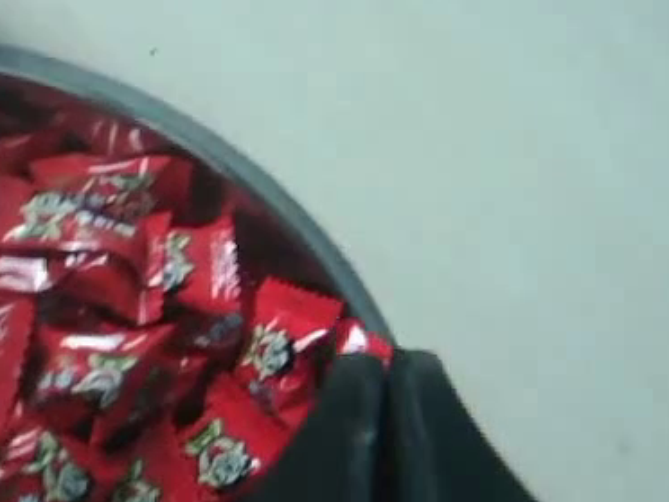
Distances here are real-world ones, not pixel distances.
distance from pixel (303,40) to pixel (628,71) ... 14.9 cm
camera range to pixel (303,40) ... 30.5 cm
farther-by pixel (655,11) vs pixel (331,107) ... 9.3 cm
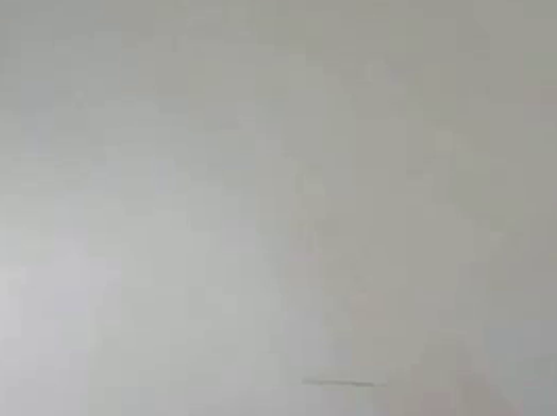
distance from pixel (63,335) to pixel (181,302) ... 3.7 cm
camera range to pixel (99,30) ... 41.4 cm
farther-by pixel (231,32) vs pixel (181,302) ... 8.0 cm
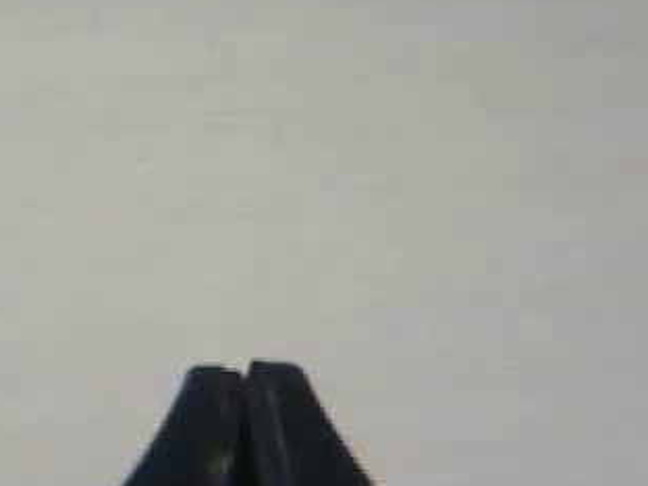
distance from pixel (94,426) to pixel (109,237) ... 10.1 cm
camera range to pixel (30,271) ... 40.5 cm
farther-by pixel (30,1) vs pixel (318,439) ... 49.5 cm
